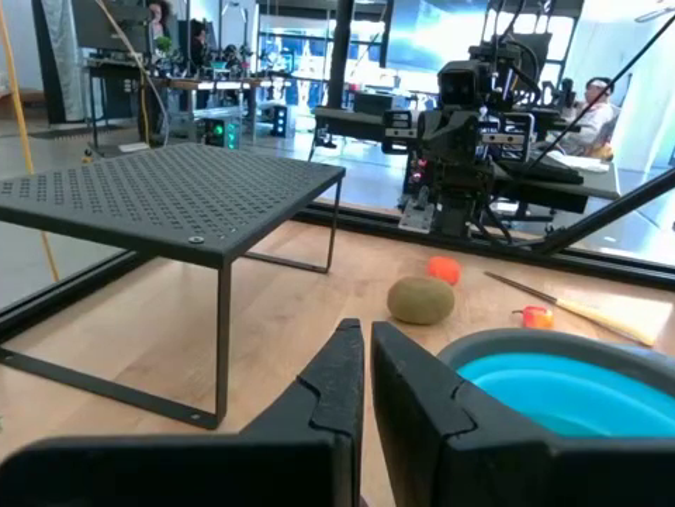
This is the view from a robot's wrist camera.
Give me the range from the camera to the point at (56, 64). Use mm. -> ~4658 mm
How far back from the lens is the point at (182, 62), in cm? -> ~426.2 cm
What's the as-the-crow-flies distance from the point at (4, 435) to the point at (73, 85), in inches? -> ~217.1 in
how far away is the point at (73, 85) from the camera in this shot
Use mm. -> ~4749 mm
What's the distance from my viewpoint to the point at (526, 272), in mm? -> ~678 mm
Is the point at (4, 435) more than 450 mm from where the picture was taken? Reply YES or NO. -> NO
